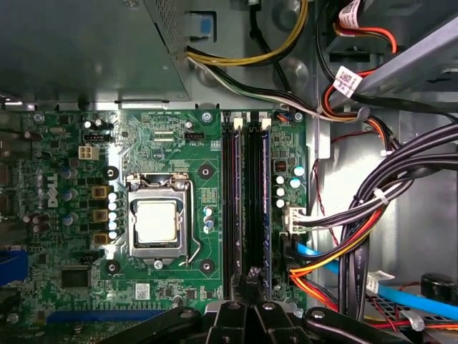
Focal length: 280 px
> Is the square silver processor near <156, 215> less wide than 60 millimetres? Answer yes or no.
yes
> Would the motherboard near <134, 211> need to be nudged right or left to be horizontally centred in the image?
right
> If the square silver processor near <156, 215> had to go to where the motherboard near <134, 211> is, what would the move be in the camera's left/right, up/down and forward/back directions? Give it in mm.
17 millimetres left; 3 millimetres up; 0 millimetres forward
